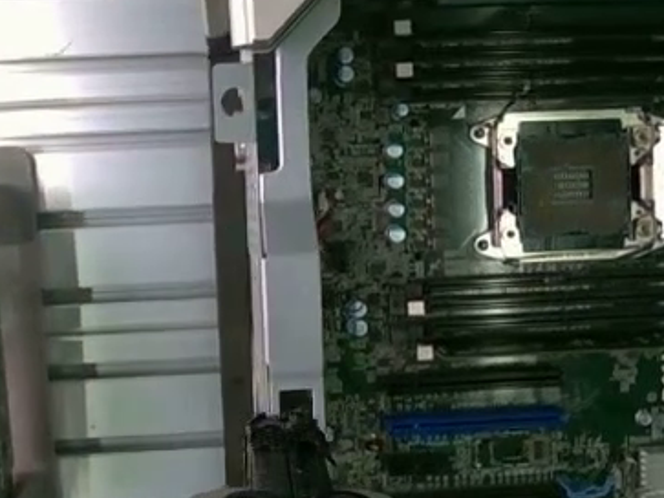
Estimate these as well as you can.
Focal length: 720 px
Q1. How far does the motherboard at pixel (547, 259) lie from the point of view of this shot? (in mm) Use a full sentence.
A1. The distance from the camera to the motherboard at pixel (547, 259) comes out to 376 mm.

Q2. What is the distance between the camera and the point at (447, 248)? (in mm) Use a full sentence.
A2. The point at (447, 248) lies at roughly 366 mm from the camera.

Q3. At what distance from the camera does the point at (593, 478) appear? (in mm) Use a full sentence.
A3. The camera is separated from the point at (593, 478) by 389 mm.

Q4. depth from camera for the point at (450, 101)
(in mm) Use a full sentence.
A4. Along the camera's viewing axis, the point at (450, 101) is 364 mm out.

